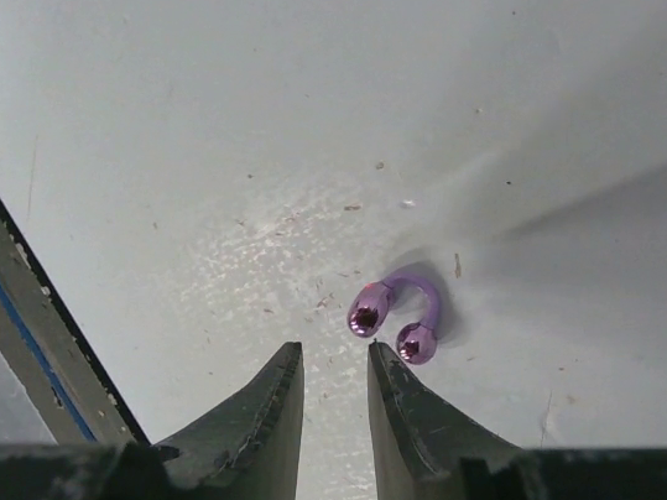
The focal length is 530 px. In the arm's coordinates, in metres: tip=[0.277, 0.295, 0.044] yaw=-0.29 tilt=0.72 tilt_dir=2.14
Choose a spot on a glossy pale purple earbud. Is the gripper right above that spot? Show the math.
Glossy pale purple earbud: pixel (366, 313)
Where the gripper would land: (371, 323)
Error right in the image ≈ -0.002 m
Error up in the image ≈ 0.003 m
Image right, in the arm's axes = (cos(yaw), sin(yaw)) = (cos(-0.29), sin(-0.29)) = (0.958, -0.286)
Image up, in the arm's axes = (-sin(yaw), cos(yaw)) = (0.286, 0.958)
Move = error right × image right + error up × image up = -0.002 × (0.958, -0.286) + 0.003 × (0.286, 0.958) = (-0.001, 0.003) m
Target = tip + move = (0.277, 0.295) + (-0.001, 0.003) = (0.276, 0.298) m
Length of the move = √((-0.001)² + 0.003²) = 0.003 m
Lined up (within 0.02 m)? 0.003 < 0.02, so yes
